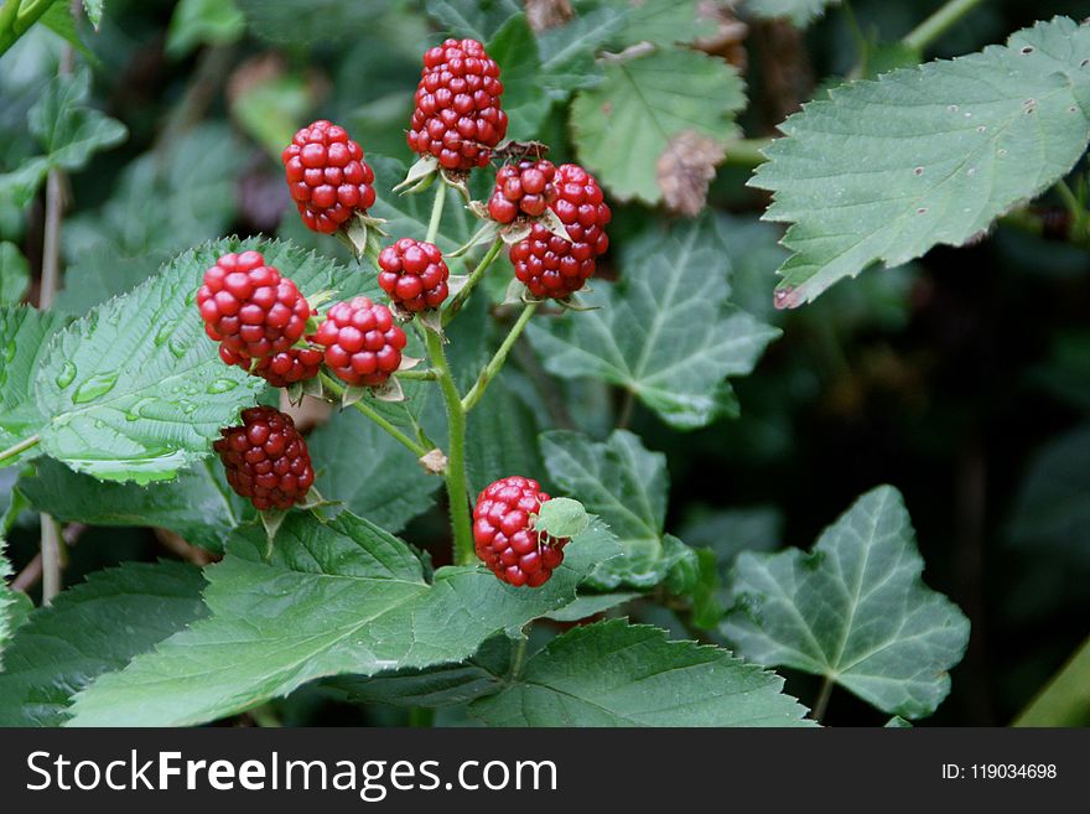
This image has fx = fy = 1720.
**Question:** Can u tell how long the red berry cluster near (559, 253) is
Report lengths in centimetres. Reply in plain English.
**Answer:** In the real world, the longest dimension of the red berry cluster near (559, 253) is about 1.7 cm.

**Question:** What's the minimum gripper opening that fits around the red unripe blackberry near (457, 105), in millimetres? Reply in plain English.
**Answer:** Measured across, the red unripe blackberry near (457, 105) comes to 11 mm.

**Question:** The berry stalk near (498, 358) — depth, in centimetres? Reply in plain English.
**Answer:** In camera coordinates, the berry stalk near (498, 358) has a depth of 23.0 cm.

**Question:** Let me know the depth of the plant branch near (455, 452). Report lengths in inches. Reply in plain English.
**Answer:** In camera coordinates, the plant branch near (455, 452) has a depth of 9.1 in.

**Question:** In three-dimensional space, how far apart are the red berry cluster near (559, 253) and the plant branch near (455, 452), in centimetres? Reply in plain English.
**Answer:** A string stretched from the red berry cluster near (559, 253) to the plant branch near (455, 452) would measure 3.0 cm.

